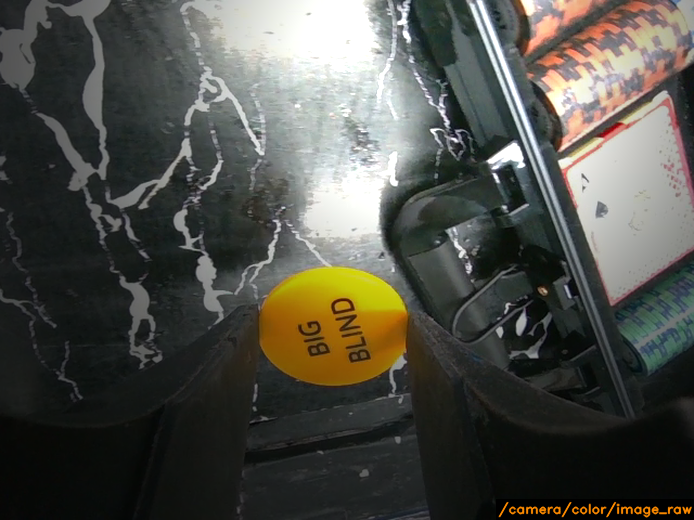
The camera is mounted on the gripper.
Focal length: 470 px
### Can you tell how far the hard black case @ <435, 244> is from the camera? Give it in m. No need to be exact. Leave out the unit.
0.22

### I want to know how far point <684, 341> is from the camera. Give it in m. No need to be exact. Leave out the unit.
0.25

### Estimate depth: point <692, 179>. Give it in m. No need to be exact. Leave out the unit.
0.27

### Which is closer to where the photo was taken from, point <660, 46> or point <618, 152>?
point <660, 46>

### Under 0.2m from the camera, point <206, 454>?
Yes

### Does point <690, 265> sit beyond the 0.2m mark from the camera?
Yes

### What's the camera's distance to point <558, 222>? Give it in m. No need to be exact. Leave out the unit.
0.20

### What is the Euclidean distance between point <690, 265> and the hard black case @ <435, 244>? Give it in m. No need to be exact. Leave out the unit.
0.16

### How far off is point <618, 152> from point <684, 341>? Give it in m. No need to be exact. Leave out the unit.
0.11

